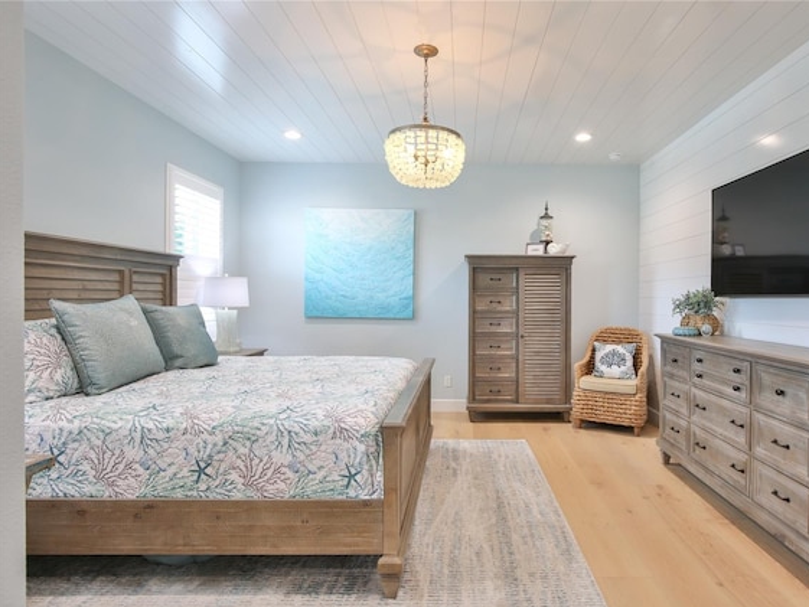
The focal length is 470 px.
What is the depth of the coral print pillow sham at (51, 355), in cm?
207.8
